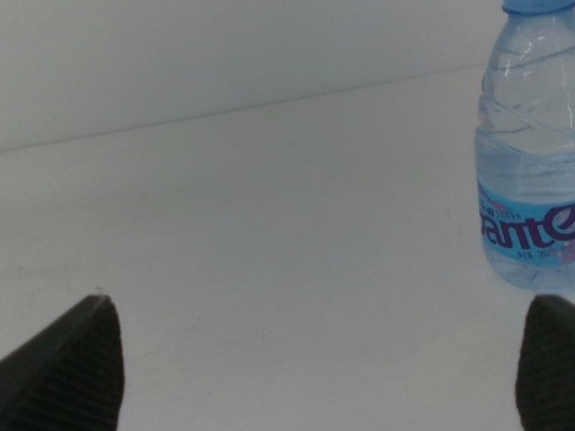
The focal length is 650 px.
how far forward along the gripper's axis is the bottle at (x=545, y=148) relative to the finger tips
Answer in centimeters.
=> 18.8
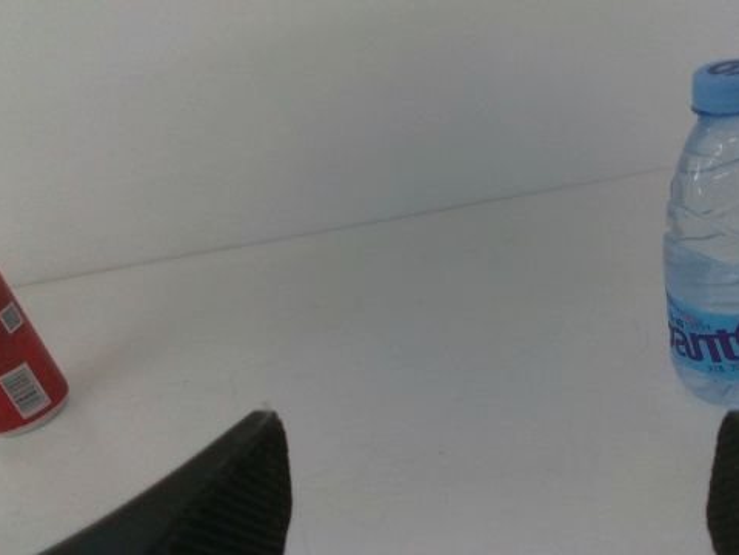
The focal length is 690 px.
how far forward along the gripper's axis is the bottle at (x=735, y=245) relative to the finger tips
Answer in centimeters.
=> 19.0
